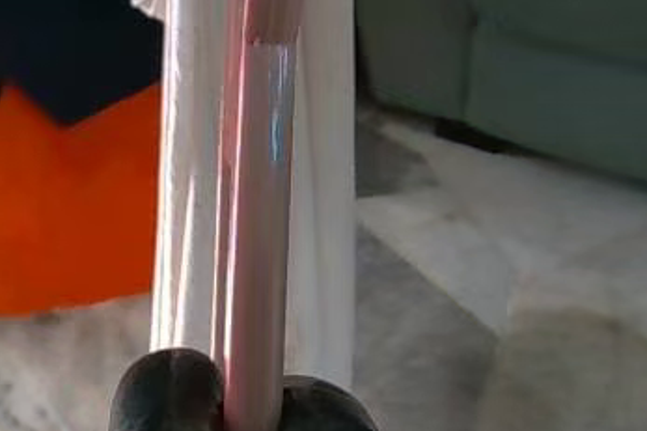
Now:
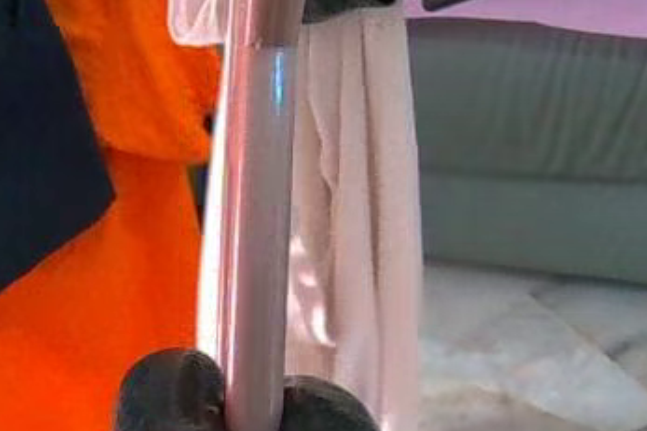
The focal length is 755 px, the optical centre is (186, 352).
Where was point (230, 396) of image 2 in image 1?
on the gripper
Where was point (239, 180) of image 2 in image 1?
moved
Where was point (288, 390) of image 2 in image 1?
on the gripper
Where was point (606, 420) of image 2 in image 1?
out of view
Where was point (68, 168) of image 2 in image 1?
out of view
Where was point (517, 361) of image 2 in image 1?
[637, 286]
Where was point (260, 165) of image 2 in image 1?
moved
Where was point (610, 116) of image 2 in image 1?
out of view
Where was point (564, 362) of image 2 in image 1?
out of view
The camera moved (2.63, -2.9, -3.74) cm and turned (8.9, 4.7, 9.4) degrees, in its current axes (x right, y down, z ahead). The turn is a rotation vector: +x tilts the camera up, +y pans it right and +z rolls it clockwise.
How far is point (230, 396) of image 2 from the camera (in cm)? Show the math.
Same point in image 1: it moves with the camera, so can't triangulate
Depth ~ 8.1 cm
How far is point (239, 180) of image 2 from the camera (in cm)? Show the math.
Same point in image 1: it moved, so can't triangulate
Depth ~ 8.3 cm
